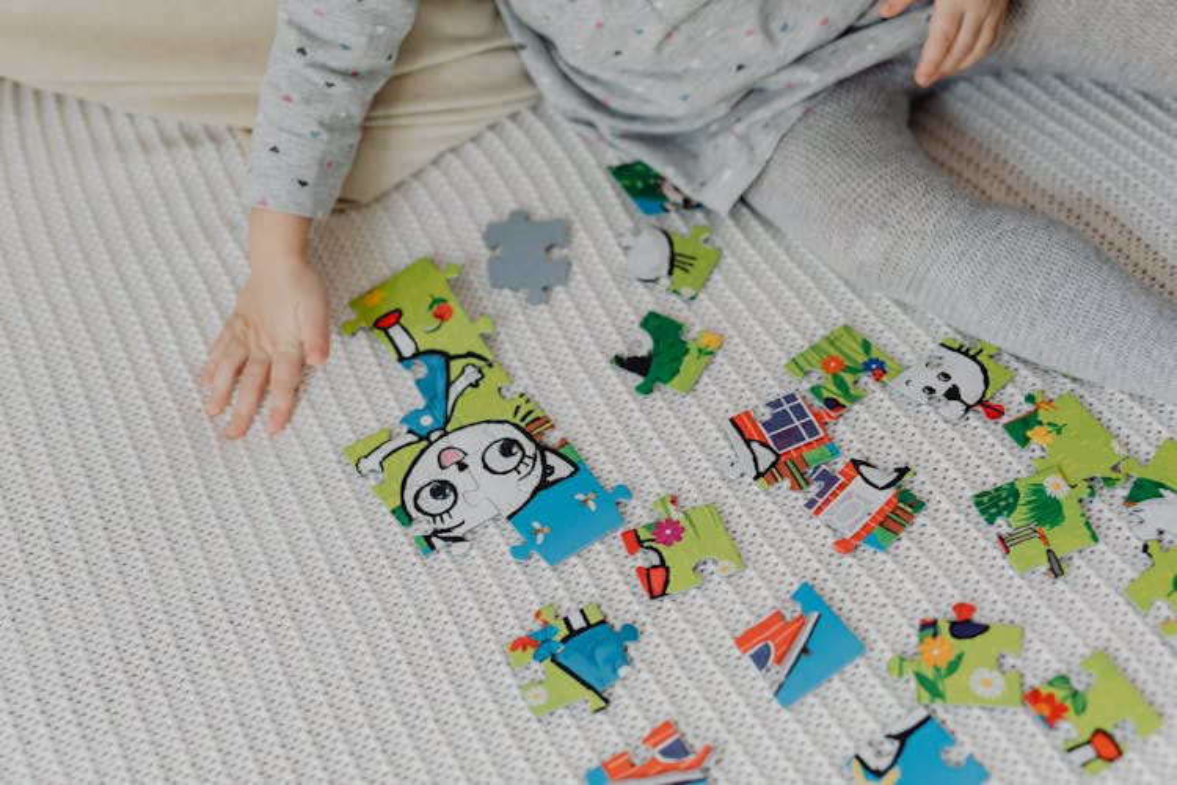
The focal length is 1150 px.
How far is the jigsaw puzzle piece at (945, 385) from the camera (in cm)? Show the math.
Endpoints: (890, 382), (1011, 381)
Physical span ≈ 9.5 cm
Span in pixels = √((1011 - 890)² + (382 - 381)²) = 121 px
Distance from the camera = focal length × physical span / span in pixels = 1150 × 9.5 / 121 = 90.3 cm
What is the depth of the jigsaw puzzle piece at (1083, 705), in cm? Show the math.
Endpoints: (1050, 678), (1119, 760)
Physical span ≈ 6.9 cm
Span in pixels = √((1119 - 1050)² + (760 - 678)²) = 107 px
Distance from the camera = focal length × physical span / span in pixels = 1150 × 6.9 / 107 = 74.2 cm
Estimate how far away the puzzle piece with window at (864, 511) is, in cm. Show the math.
Endpoints: (806, 505), (922, 505)
Physical span ≈ 8.6 cm
Span in pixels = 922 - 806 = 116 px
Distance from the camera = focal length × physical span / span in pixels = 1150 × 8.6 / 116 = 85.3 cm
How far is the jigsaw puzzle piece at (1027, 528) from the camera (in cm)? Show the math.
Endpoints: (974, 496), (1092, 496)
Physical span ≈ 8.4 cm
Span in pixels = 1092 - 974 = 118 px
Distance from the camera = focal length × physical span / span in pixels = 1150 × 8.4 / 118 = 81.9 cm
